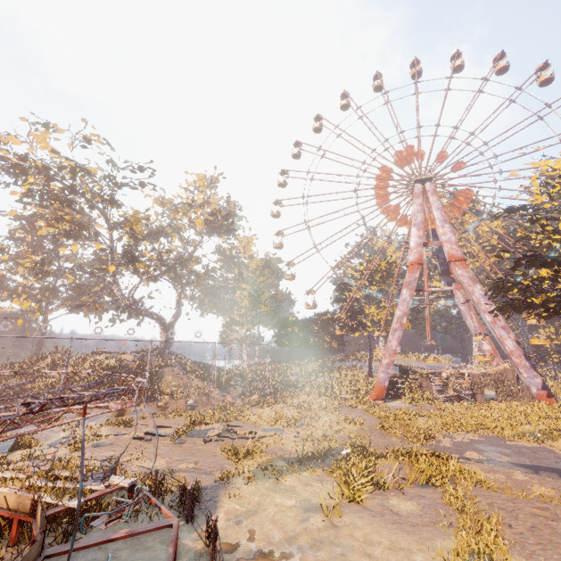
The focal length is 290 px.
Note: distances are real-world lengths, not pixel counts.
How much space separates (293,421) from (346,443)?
6.28 metres

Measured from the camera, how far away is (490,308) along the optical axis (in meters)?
29.6

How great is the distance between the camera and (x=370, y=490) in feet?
34.3

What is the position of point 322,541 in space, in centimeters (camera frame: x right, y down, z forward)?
(112, 699, 766)

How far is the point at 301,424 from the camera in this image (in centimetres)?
2004

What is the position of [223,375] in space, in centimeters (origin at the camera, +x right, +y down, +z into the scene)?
(-820, 1372, 4098)

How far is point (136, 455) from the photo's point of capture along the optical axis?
1337 centimetres

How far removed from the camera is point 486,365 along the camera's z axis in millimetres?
62094

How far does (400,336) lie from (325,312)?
85.2 feet

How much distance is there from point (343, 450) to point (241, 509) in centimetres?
606

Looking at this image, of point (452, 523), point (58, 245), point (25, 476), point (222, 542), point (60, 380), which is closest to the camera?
point (222, 542)

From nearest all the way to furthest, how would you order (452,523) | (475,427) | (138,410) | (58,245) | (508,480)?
(452,523)
(508,480)
(475,427)
(138,410)
(58,245)

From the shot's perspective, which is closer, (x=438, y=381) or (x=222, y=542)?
(x=222, y=542)

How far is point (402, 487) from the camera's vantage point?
10374 millimetres

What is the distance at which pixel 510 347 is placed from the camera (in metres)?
28.0

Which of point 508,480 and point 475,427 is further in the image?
point 475,427

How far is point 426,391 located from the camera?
31.7 metres

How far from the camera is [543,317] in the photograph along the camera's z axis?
22.6 m

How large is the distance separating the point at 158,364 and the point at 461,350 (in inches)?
2391

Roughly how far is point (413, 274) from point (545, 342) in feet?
48.0

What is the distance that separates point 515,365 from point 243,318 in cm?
4981

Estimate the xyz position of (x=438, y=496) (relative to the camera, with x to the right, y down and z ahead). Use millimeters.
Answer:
(5528, 7569, 10041)

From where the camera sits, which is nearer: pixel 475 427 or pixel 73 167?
pixel 475 427
